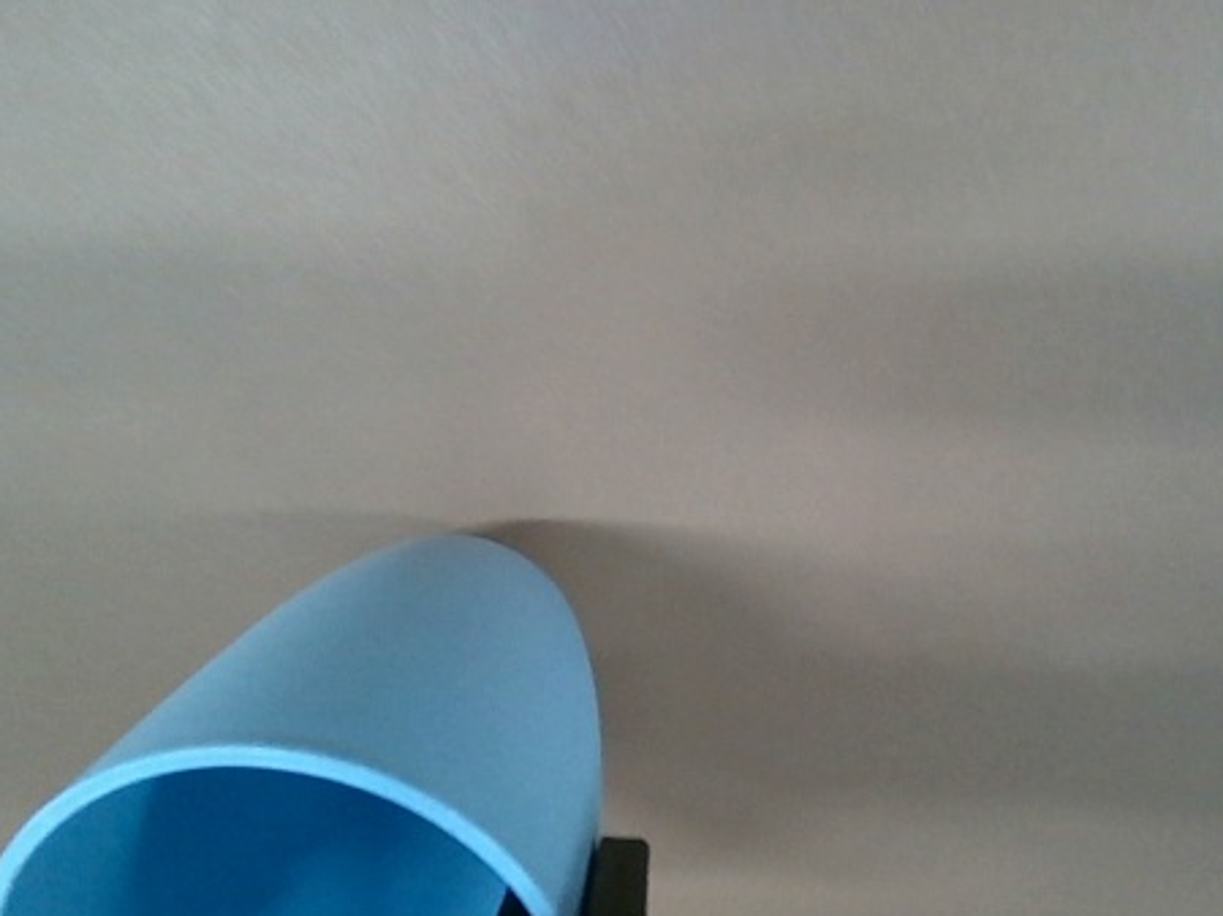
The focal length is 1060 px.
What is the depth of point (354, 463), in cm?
23.9
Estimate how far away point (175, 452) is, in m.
0.243
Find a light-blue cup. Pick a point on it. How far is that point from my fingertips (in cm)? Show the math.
Where the fingertips would meet: at (590, 903), depth ~ 16.4 cm
Light-blue cup: at (376, 767), depth ~ 11.9 cm
Ahead = object depth - fingertip depth = 11.9 - 16.4 = -4.5 cm
Right of the fingertips ~ -2.1 cm
Down from the fingertips ~ -3.2 cm
Straight-line distance = sqrt(ahead**2 + right**2 + down**2) = sqrt((-4.5)**2 + (-2.1)**2 + (-3.2)**2) = 5.9 cm
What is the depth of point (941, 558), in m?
0.230
